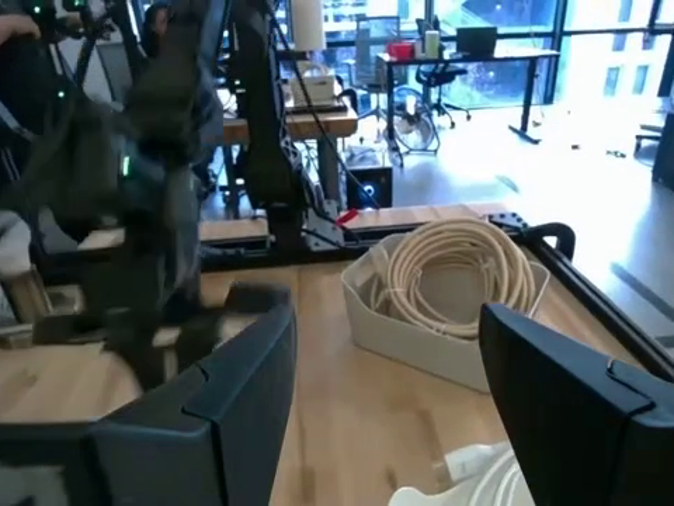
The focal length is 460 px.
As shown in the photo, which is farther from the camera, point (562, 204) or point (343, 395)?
point (562, 204)

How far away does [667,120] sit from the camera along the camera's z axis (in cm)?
300.7

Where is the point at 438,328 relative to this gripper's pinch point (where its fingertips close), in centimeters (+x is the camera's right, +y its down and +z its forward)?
(8.2, 5.3, 32.2)

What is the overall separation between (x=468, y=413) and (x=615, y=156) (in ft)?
13.118

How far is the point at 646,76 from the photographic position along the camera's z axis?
12.821ft

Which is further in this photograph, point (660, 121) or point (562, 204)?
point (660, 121)

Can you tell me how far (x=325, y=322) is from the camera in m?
0.548

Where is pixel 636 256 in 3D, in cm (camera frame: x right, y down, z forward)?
(155.0, 1.8, 228.6)

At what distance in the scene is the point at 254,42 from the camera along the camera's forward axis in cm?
53.1

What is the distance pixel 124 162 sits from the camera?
291 millimetres

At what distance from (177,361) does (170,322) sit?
0.095 ft

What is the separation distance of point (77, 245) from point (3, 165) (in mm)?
179

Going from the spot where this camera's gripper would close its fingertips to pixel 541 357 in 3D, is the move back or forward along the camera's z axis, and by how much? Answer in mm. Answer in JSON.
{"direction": "back", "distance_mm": 27}

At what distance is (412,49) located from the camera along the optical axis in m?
3.595

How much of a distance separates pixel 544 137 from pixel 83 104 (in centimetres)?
431.6

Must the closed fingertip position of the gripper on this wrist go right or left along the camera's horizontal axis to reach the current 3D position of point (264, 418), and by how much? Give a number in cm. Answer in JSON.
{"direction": "left", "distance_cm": 2.8}

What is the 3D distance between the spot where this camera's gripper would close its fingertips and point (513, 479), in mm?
232

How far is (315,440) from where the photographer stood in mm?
397

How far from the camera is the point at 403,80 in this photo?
3851 mm

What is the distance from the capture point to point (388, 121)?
3.670 metres

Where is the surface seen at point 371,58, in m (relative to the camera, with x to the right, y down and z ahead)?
(0.292, -1.634, 3.820)

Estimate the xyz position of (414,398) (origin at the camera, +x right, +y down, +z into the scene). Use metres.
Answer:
(0.074, 0.138, 0.432)

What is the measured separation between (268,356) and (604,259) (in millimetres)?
2589

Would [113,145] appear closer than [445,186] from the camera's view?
Yes

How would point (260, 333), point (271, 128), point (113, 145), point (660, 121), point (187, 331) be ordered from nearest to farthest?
point (260, 333), point (113, 145), point (187, 331), point (271, 128), point (660, 121)

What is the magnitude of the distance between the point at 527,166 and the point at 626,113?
1.303 meters

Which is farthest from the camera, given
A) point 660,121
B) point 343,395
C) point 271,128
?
point 660,121
